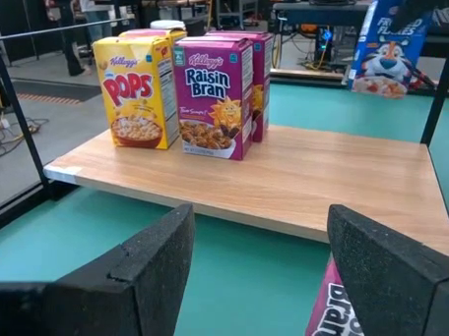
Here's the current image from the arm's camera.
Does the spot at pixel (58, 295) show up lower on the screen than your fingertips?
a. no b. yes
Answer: b
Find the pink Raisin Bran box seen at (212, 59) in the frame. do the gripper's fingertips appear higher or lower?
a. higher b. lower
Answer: b
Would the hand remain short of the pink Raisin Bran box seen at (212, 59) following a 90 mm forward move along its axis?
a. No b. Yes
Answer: b
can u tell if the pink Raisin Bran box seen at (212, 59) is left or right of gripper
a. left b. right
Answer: a
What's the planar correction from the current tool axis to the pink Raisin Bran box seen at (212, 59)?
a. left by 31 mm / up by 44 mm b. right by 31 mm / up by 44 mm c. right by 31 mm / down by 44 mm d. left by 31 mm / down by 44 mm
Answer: a
